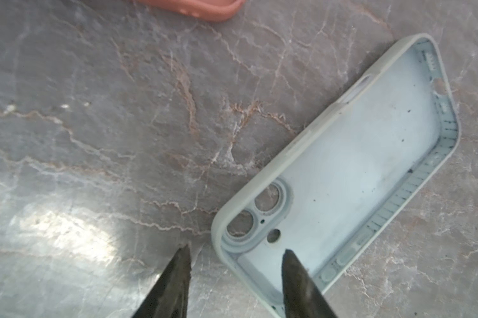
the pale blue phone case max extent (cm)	16.1
